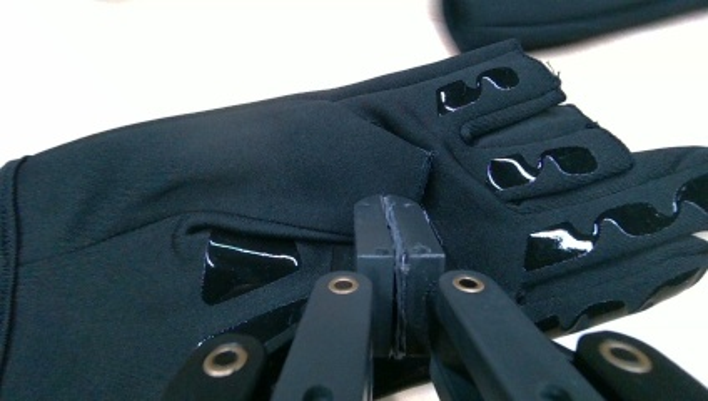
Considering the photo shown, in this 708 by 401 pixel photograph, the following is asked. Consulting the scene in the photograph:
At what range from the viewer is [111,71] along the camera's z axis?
157 mm

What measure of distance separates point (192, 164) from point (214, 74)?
0.05 metres

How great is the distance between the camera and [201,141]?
0.13 m

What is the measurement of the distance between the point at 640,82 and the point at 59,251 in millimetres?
229

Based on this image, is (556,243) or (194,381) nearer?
(194,381)

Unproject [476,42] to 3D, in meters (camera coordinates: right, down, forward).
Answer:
(0.053, -0.067, 0.155)

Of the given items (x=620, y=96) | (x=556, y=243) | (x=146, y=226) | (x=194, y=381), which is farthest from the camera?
(x=620, y=96)

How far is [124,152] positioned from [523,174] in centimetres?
13.6

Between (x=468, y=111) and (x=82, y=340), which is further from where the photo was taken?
(x=468, y=111)

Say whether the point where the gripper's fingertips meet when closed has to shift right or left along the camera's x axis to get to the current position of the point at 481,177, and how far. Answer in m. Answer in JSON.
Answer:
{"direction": "right", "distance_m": 0.032}

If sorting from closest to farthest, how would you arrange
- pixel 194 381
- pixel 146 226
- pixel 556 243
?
pixel 194 381
pixel 556 243
pixel 146 226

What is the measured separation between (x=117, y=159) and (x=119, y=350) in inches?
2.56

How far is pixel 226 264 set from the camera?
0.373 feet

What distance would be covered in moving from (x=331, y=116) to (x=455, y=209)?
0.05 metres

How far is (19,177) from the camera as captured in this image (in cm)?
12.7

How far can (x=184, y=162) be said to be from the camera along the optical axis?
0.12 meters

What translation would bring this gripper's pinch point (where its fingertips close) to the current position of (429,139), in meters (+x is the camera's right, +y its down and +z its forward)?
(0.017, -0.027, 0.012)

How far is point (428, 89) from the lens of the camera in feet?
0.43

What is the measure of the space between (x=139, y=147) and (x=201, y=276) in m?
0.05

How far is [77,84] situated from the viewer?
6.07 inches

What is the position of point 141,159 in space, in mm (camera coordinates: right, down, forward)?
(-75, -14, 127)

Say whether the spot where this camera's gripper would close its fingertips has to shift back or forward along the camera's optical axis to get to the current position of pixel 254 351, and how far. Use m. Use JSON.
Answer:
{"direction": "back", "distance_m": 0.056}

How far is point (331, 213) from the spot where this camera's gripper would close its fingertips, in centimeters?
1.7

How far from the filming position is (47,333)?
10.6 cm

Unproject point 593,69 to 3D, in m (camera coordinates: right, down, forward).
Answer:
(0.102, -0.056, 0.153)

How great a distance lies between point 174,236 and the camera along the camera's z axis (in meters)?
0.12

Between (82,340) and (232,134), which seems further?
(232,134)
